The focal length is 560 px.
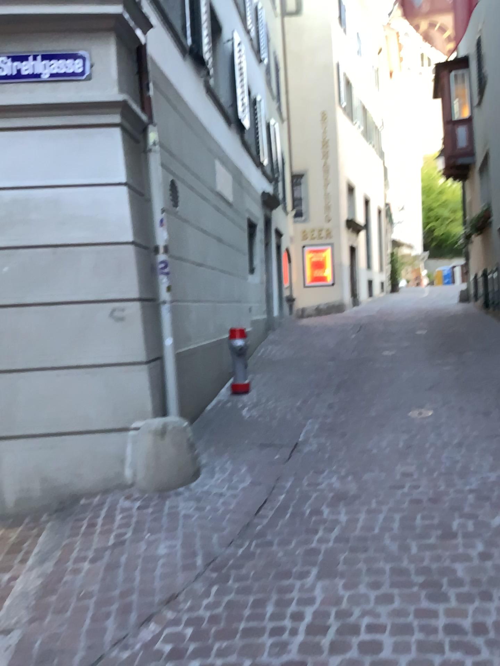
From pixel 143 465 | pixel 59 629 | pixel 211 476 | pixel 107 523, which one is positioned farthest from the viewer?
pixel 211 476

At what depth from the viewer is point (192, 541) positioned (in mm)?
3162

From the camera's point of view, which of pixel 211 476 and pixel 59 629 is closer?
pixel 59 629

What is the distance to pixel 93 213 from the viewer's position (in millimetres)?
3967

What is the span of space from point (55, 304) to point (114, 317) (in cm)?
43

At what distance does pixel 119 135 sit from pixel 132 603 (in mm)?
3073

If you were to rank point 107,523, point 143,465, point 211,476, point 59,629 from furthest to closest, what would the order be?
point 211,476, point 143,465, point 107,523, point 59,629

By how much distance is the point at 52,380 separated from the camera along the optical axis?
3.95m

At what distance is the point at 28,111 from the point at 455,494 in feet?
12.3

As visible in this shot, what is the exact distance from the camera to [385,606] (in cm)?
233

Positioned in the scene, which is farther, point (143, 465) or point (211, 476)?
point (211, 476)

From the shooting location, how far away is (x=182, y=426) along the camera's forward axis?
3.95 m

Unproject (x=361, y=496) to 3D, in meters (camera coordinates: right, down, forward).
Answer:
(0.71, 1.07, 3.50)

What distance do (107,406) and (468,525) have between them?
8.07ft

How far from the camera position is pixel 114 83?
405 centimetres

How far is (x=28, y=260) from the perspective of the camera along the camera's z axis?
393 centimetres

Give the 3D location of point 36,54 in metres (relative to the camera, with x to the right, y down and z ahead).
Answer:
(-1.48, -1.89, 3.88)

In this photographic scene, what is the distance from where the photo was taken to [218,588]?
2664mm

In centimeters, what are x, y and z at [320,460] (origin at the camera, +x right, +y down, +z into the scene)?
(55, 103, 426)

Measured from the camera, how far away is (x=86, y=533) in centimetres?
339

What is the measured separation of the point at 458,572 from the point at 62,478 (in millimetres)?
2683

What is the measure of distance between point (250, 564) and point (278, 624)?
541mm
